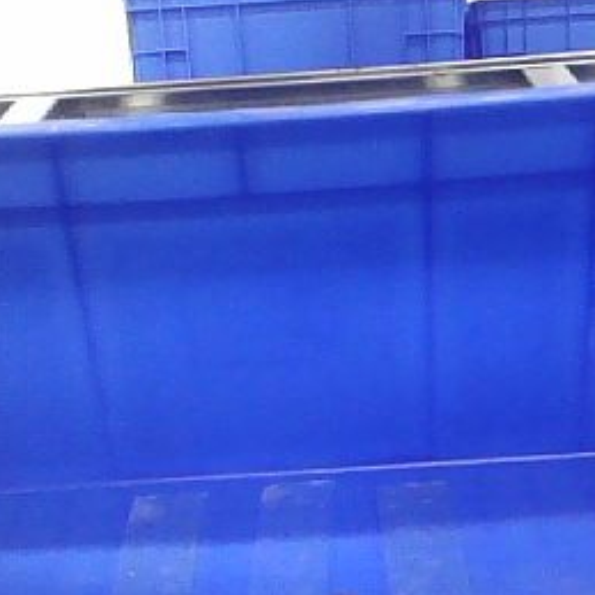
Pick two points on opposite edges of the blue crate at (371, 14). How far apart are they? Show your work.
True size: about 43.1 cm
Edges: (129, 34), (461, 10)
Size in pixels = sqrt((461 - 129)^2 + (34 - 10)^2) = 333 px
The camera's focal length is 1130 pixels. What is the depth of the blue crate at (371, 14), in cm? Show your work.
Distance from the camera = focal length * true size / size in pixels = 1130 * 43.1 / 333 = 146.3 cm
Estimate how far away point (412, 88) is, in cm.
108.3
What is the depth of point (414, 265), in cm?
44.5
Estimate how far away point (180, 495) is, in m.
0.483
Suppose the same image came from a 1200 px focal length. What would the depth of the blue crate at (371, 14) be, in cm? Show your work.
Distance from the camera = focal length * true size / size in pixels = 1200 * 43.1 / 333 = 155.3 cm
